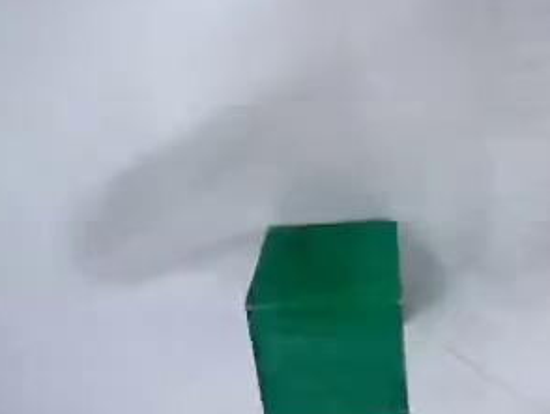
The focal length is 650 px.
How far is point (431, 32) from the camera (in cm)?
10.7
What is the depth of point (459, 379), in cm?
13.4
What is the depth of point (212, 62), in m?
0.11
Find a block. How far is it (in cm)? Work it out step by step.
Location: (326, 291)
Edge pixels: (250, 326), (401, 318)
Span in pixels = sqrt((401 - 250)**2 + (326 - 318)**2) = 151 px
Actual span ~ 2.4 cm
Distance from the camera = focal length * actual span / span in pixels = 650 * 2.4 / 151 = 10.3 cm
